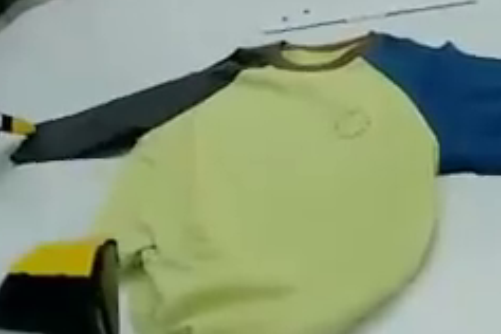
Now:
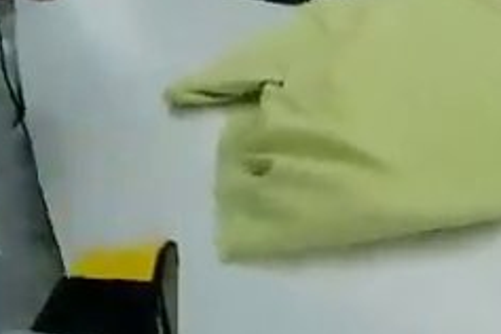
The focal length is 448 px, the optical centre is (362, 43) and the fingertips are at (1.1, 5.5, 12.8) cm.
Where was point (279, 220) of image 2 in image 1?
out of view
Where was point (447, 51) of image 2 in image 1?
[280, 156]
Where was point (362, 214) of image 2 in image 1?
out of view
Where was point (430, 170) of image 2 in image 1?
[320, 274]
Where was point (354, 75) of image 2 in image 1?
[212, 212]
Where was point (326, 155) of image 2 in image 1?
[230, 301]
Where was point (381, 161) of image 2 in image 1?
[279, 286]
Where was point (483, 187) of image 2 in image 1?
[369, 270]
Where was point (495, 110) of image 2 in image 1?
[347, 196]
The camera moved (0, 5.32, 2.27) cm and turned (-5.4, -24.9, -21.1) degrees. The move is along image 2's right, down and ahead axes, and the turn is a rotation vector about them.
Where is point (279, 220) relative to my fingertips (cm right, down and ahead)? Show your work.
Same point in image 1: out of view, so can't triangulate
Depth by eye ≈ 23.4 cm
Right of the camera ≈ -4.6 cm
Down from the camera ≈ 9.9 cm
From the fingertips = (right, down, depth) - fingertips = (-4.6, 9.9, 23.4) - (1.1, 5.5, 12.8) = (-5.7, 4.4, 10.6) cm
Would the fingertips close on that exact spot? no
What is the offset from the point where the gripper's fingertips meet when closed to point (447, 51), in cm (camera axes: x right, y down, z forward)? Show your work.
Same point in image 1: (280, 156)
Lens distortion: small
Corrected for the turn = (280, 156) rotated by (5.4, 24.9, 21.1) degrees = (446, 112)
Disparity in y = 112 - 51 = 61 px
Pixels from centre = 112 - 43 = 69 px
Depth = (focal length * move down - pixels from centre * move ahead) / disparity = (448 * 5.32 - 69 * 2.27) / 61 = (2383.36 - 156.63) / 61 = 2226.73 / 61 = 36.5 cm
Right of the camera = (x - centre x) * depth / focal length = (447 - 362) * 36.5 / 448 = 6.9 cm
Down from the camera = (y - centre y) * depth / focal length = (51 - 43) * 36.5 / 448 = 0.7 cm
From the fingertips = (right, down, depth) - fingertips = (6.9, 0.7, 36.5) - (1.1, 5.5, 12.8) = (5.8, -4.8, 23.7) cm
Would the fingertips close on that exact spot? no
